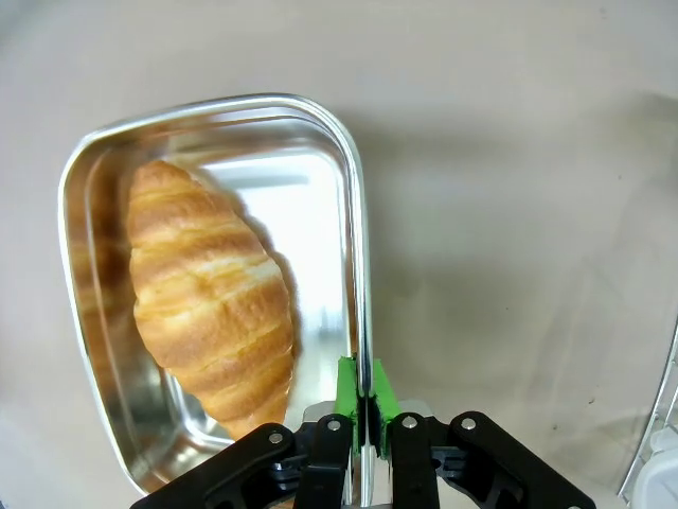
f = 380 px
* **closer one (the surface at [547, 118], the surface at [144, 92]):** The surface at [547, 118].
* **closer one (the croissant @ [207, 292], the surface at [313, 374]):** The croissant @ [207, 292].
* **closer one (the surface at [448, 310], the surface at [131, 226]):** The surface at [131, 226].
* **closer one (the surface at [465, 455], the container @ [213, 111]):** The surface at [465, 455].
* **3D dist the surface at [313, 374] to the container @ [213, 111]:** 13.4 centimetres.
